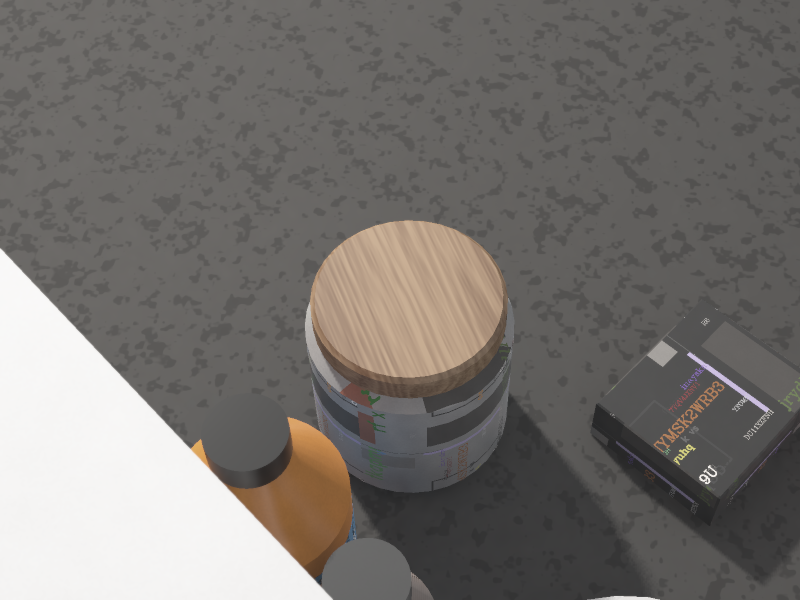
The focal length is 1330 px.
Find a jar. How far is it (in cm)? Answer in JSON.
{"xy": [410, 354], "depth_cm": 53.5}
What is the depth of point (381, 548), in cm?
45.1
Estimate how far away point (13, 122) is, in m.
0.740
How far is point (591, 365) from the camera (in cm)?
64.4
